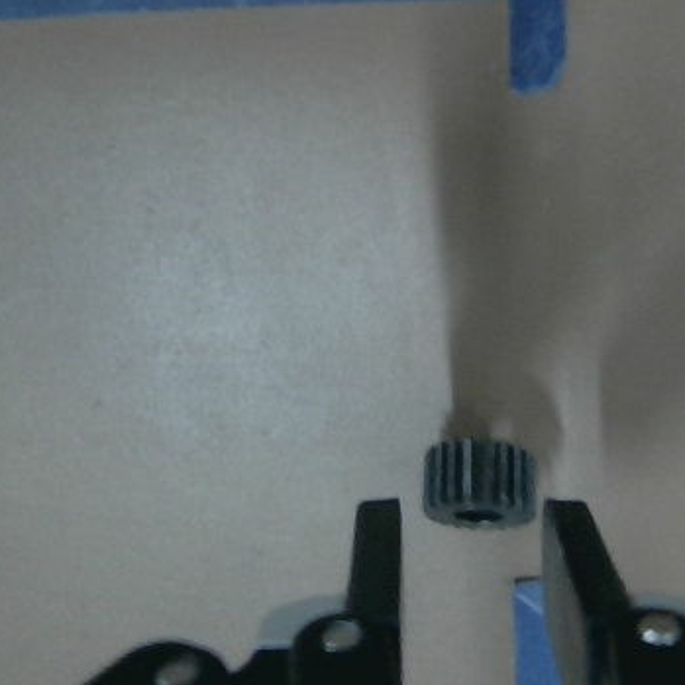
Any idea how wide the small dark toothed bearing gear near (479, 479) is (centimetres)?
About 2.0 cm across.
